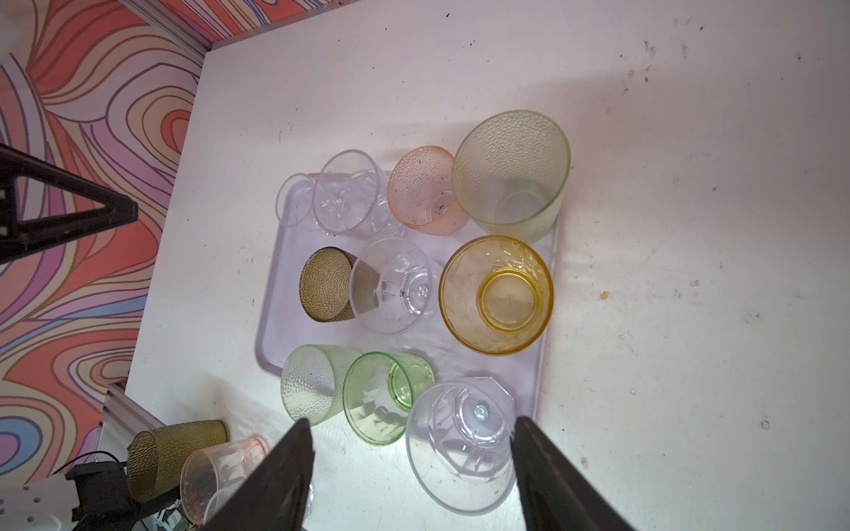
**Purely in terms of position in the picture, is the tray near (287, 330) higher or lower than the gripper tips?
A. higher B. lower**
A

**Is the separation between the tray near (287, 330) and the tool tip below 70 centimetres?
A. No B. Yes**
B

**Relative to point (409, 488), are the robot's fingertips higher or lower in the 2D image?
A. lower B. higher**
B

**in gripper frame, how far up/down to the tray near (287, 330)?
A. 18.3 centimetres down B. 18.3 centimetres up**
A

